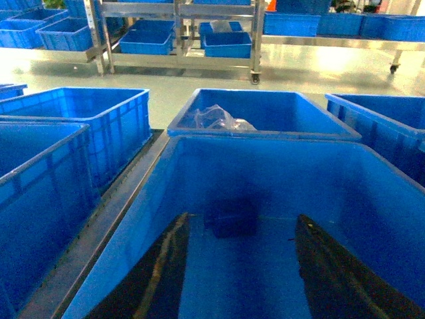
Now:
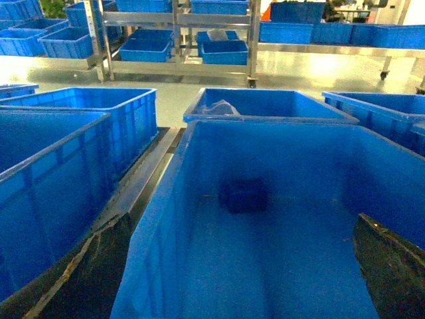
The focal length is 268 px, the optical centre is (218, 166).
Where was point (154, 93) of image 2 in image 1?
[146, 94]
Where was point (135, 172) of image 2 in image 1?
[120, 184]
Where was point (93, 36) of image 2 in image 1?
[92, 27]
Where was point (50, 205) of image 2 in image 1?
[5, 242]
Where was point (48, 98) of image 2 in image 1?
[33, 100]
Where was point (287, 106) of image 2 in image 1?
[287, 109]
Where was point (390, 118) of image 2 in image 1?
[396, 132]
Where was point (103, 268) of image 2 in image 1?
on the gripper
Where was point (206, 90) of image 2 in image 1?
[201, 91]
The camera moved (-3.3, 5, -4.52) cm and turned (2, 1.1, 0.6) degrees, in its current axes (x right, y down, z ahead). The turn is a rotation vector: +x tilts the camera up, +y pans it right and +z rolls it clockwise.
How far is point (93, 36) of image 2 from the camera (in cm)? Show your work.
Match in image 1: (92, 27)
Lens distortion: small
Corrected for the turn = (92, 27) rotated by (-2, -1.1, -0.6) degrees = (87, 39)
Shift in x = 87 − 93 = -6 px, too small to triangulate
Estimated depth ≈ 232.0 cm
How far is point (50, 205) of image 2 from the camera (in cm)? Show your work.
Match in image 1: (5, 242)
Lens distortion: small
Corrected for the turn = (5, 242) rotated by (-2, -1.1, -0.6) degrees = (-5, 256)
Shift in x = -5 − 50 = -55 px
Pixels from centre = -5 − 218 = -223 px
Depth = (focal length × move right − pixels from centre × move ahead) ÷ shift = (268 × (-3.3) − (-223) × (-4.52)) ÷ (-55) = (-884.4 − 1007.96) ÷ (-55) = -1892.36 ÷ (-55) = 34.4 cm
